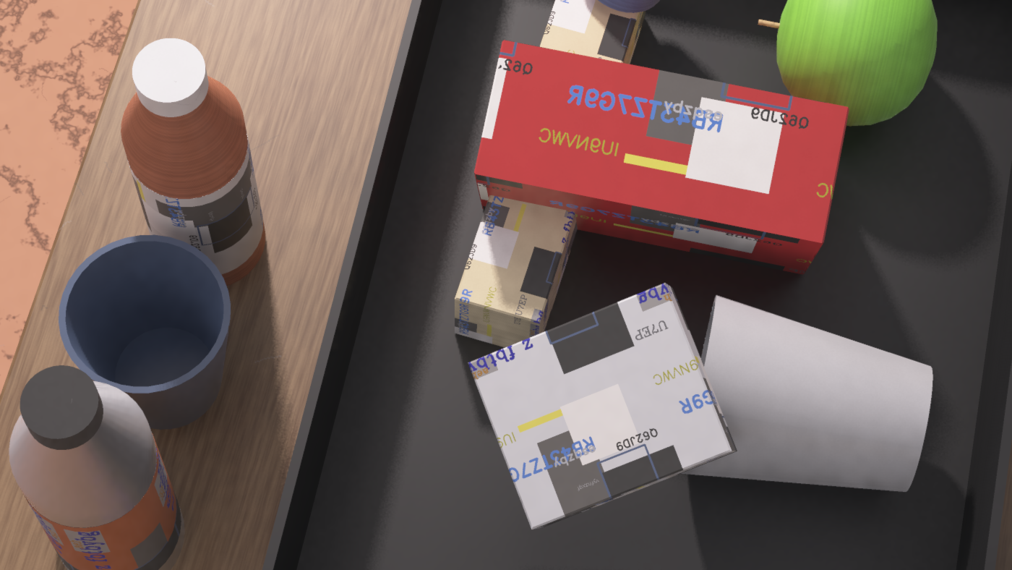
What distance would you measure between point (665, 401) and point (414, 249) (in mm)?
187

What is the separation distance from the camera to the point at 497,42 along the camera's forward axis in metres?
1.12

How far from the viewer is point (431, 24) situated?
110.5 cm

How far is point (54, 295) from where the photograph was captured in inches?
42.06

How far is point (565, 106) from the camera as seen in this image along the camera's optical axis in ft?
3.30

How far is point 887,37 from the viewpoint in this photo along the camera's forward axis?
1042 mm

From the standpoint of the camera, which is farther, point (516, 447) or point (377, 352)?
point (377, 352)

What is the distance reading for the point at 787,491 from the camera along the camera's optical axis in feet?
3.39

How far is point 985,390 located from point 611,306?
0.20 metres

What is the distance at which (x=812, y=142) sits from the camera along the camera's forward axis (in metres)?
1.00

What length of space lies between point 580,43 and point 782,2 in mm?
122

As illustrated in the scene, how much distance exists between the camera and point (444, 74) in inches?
43.92

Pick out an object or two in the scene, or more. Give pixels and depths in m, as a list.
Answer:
- box [662, 155]: 1.000 m

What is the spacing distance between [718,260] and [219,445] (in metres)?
0.25

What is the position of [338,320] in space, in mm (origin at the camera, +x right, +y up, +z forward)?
(-73, -16, 988)

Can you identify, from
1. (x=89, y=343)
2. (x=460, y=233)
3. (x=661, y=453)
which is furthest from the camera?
(x=460, y=233)

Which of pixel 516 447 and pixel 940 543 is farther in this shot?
pixel 940 543

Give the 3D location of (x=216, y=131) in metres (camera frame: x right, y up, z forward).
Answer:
(-0.123, 0.065, 0.955)
